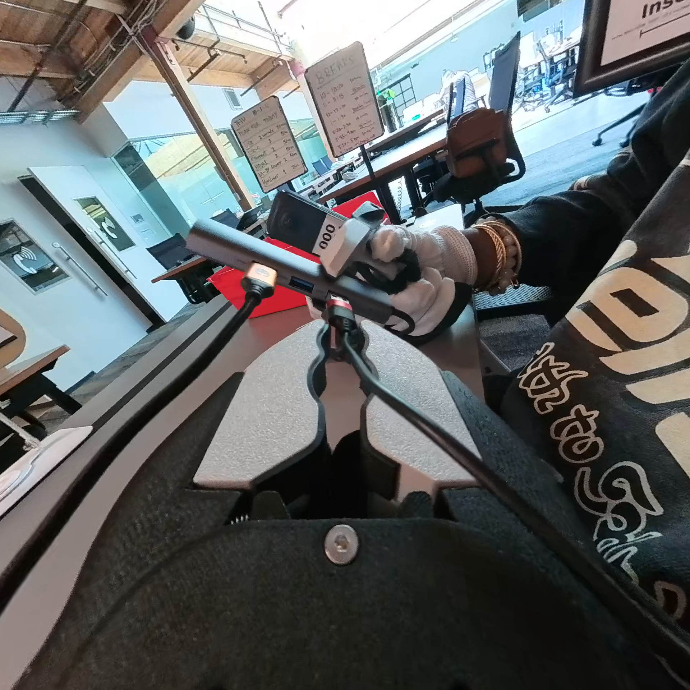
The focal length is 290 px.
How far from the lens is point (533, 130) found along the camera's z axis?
3.942 m

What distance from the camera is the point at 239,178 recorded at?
438.0 cm

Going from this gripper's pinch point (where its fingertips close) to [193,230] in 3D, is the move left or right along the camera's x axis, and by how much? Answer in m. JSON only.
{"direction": "left", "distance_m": 0.070}

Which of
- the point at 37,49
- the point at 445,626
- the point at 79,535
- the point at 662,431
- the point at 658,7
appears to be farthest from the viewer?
the point at 37,49

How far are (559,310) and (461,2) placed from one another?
6507 mm

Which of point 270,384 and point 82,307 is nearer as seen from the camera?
point 270,384

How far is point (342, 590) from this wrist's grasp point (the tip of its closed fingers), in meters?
0.110

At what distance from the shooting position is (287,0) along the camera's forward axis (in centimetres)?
467.1

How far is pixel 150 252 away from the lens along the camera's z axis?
2.783 m

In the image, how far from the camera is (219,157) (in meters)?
4.145

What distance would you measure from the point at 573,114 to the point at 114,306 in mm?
6842

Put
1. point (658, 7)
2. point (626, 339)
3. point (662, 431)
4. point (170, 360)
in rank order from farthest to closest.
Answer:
point (170, 360) → point (658, 7) → point (626, 339) → point (662, 431)

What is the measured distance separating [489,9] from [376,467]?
6696mm

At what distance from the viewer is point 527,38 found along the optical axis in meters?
4.183

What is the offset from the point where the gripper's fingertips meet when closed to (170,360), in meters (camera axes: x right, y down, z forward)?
(-0.354, 0.042, 0.447)

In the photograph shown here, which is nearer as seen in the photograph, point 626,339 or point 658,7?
point 626,339

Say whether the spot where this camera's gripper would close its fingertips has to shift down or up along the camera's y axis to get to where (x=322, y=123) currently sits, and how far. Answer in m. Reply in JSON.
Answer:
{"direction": "up", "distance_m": 0.958}

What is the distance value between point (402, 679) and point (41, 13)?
5.861 metres

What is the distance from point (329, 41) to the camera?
4.918 m

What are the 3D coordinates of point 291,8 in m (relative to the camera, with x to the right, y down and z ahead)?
(-0.884, -5.541, 4.761)

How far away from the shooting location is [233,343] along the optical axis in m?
0.510

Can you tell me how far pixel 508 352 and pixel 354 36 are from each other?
6221 millimetres

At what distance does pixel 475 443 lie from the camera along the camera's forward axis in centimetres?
7.1

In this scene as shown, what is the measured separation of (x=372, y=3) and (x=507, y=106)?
4799 millimetres

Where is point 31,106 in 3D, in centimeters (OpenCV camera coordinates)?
(-414.9, -315.5, 383.0)

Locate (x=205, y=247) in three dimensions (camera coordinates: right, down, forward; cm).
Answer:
(-6.7, -4.7, 13.8)

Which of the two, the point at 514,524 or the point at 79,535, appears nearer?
the point at 514,524
